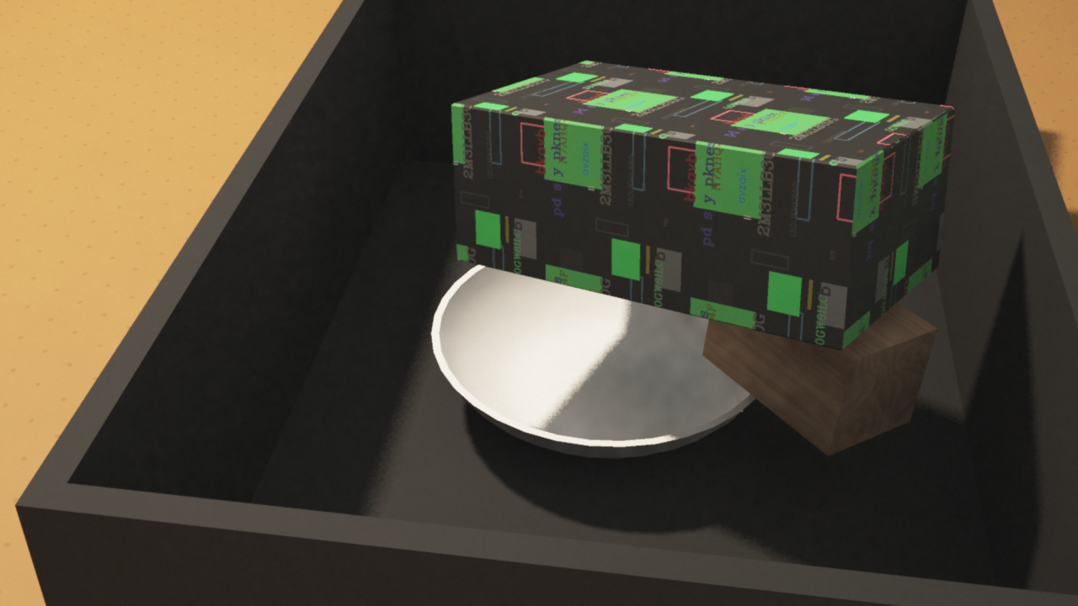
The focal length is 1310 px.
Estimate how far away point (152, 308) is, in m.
0.41
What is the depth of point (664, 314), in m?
0.59
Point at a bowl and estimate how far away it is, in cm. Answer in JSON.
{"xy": [580, 366], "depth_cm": 56.9}
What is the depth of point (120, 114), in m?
0.76
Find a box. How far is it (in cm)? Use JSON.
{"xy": [706, 194], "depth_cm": 43.6}
